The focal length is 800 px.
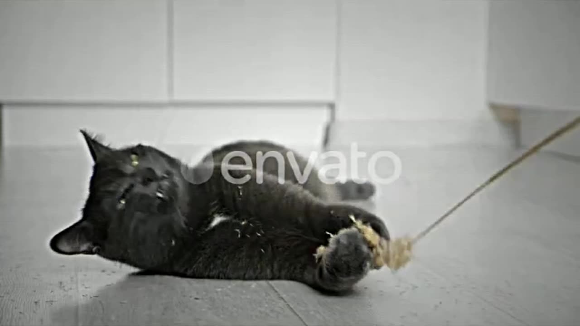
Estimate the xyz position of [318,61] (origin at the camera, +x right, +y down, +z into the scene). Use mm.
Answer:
(93, -333, 2615)

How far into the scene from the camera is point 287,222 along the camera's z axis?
3.35 feet

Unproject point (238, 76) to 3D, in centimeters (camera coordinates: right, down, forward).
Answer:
(-18, -30, 272)

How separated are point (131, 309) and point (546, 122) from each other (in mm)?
1490

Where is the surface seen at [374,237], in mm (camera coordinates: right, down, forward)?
(96, 85, 906)

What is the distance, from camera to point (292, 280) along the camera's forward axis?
100 cm

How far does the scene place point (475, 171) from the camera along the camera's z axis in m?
2.12

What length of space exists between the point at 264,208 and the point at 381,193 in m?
0.84

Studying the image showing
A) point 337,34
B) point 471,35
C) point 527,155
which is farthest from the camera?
point 337,34

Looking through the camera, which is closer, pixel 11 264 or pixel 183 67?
pixel 11 264

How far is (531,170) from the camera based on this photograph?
86.1 inches

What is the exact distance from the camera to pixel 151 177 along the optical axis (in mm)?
982

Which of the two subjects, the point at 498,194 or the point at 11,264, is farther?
the point at 498,194

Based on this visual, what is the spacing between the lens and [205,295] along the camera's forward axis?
0.95 meters

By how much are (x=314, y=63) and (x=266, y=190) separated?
1624 millimetres

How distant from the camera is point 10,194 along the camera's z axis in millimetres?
1838

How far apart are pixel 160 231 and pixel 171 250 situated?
0.04 metres

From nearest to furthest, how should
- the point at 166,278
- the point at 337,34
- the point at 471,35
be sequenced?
the point at 166,278 → the point at 471,35 → the point at 337,34

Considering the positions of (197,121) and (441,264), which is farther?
(197,121)

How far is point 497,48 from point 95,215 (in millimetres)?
959

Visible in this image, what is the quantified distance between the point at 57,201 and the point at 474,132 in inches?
52.0

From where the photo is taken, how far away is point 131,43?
268cm

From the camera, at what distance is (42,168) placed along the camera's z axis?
232 centimetres
